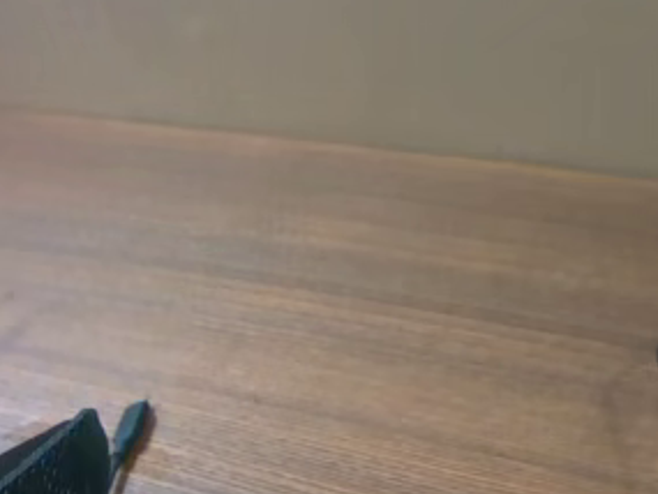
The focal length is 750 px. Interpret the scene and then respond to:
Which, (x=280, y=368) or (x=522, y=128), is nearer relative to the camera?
(x=280, y=368)

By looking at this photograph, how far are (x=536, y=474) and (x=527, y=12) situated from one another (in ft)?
1.22

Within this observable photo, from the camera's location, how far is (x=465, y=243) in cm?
51.5

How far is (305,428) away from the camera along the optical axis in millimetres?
374

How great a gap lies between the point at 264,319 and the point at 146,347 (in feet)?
0.21

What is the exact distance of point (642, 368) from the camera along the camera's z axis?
1.248 ft

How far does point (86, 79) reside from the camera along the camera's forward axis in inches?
31.01

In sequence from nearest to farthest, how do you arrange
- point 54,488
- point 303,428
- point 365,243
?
point 54,488 < point 303,428 < point 365,243

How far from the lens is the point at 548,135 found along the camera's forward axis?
606mm

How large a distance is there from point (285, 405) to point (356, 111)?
349 millimetres

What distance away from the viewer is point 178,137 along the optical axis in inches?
28.88

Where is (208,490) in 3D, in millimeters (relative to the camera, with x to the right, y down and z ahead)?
(-49, 105, 349)

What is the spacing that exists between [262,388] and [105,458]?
30.4 centimetres

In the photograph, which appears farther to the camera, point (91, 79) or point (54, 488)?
point (91, 79)

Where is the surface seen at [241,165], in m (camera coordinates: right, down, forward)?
(-0.072, -0.072, 0.666)

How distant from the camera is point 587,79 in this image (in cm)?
56.7

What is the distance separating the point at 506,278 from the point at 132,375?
22.3cm

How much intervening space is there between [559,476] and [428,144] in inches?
15.11

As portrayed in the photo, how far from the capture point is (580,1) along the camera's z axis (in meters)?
0.54

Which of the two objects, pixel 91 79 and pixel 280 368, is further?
pixel 91 79

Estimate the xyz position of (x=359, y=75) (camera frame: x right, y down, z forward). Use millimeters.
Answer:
(28, -151, 654)

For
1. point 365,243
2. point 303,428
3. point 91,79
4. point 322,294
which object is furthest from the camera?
point 91,79

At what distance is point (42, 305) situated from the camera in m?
0.50
